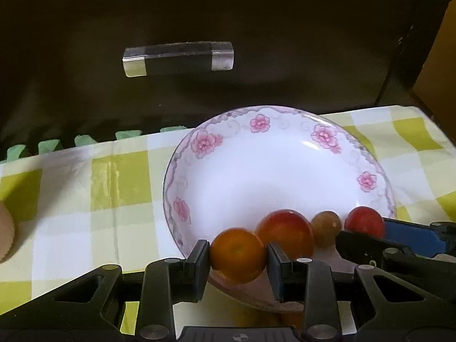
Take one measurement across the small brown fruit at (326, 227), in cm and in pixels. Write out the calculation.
Physical size ≈ 2.8 cm
Edge pixels: (322, 211), (332, 247)
Size in the image = √((332 − 322)² + (247 − 211)²) = 37 px
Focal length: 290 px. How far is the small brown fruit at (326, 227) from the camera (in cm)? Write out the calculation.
Distance from the camera = focal length × physical size / size in the image = 290 × 2.8 / 37 = 21.9 cm
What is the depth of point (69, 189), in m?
0.23
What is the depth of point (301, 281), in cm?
10.4
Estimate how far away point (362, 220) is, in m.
0.17
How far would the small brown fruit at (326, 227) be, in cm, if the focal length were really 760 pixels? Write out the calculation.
Distance from the camera = focal length × physical size / size in the image = 760 × 2.8 / 37 = 57.5 cm
